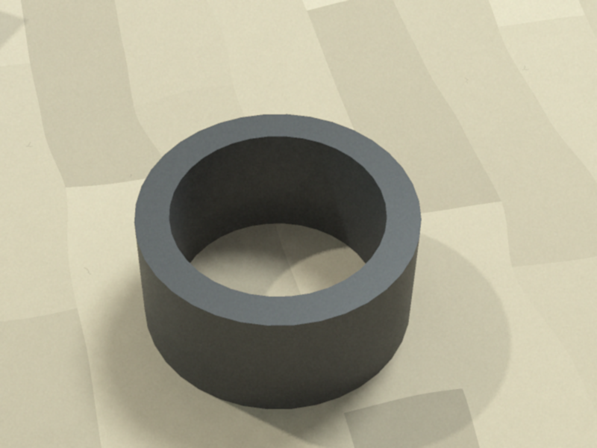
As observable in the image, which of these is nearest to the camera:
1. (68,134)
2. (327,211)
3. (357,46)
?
(327,211)

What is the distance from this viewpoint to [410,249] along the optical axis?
43.4 centimetres

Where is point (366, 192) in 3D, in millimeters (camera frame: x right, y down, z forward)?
(25, -12, 466)

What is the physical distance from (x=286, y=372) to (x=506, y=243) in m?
0.12

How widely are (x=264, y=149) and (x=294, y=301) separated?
0.258ft

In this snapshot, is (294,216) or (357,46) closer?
(294,216)

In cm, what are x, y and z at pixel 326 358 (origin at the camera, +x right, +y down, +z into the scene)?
(0.9, 4.5, 42.9)

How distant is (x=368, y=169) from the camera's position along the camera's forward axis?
0.46m

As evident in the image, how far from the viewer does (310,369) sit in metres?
0.43

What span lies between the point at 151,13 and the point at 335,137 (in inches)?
6.37

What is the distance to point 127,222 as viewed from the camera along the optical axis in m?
0.51

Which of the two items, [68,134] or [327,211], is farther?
[68,134]

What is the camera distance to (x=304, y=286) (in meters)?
0.48

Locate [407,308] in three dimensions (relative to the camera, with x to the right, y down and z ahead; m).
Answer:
(0.039, 0.030, 0.454)

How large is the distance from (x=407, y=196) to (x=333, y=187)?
0.131ft

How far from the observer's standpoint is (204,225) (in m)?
0.49

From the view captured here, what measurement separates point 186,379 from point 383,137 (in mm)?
147

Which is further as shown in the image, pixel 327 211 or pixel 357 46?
pixel 357 46

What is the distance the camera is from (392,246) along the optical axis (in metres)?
0.43

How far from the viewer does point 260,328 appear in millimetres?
413

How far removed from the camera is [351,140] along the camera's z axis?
469 millimetres

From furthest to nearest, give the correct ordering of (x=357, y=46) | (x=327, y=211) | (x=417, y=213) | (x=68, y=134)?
1. (x=357, y=46)
2. (x=68, y=134)
3. (x=327, y=211)
4. (x=417, y=213)

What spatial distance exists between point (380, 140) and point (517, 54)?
0.09m
